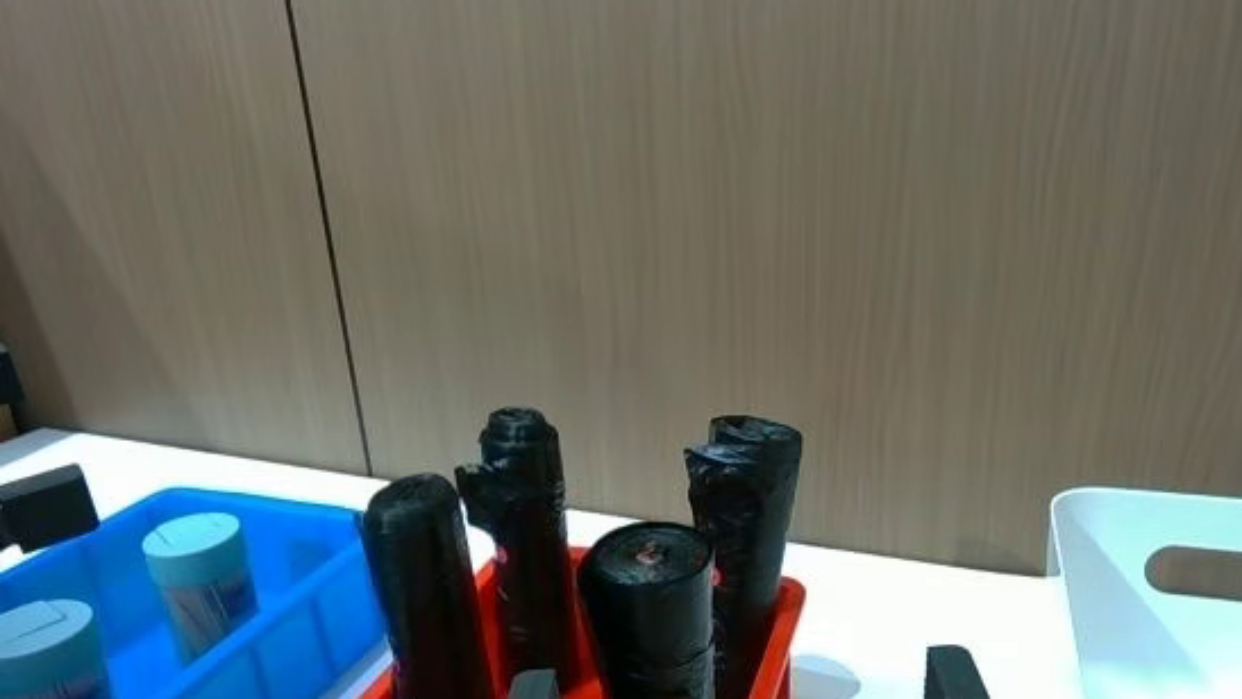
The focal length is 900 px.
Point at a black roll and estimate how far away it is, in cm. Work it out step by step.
Pixel: (412, 527)
Endpoints: (390, 633), (477, 620)
Apparent span = √((477 − 390)² + (633 − 620)²) = 88 px
True span ≈ 3.6 cm
Distance from the camera = focal length × true span ÷ apparent span = 900 × 3.6 ÷ 88 = 36.8 cm
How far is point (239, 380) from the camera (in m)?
0.776
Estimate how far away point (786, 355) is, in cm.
61.5
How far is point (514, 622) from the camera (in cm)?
47.8
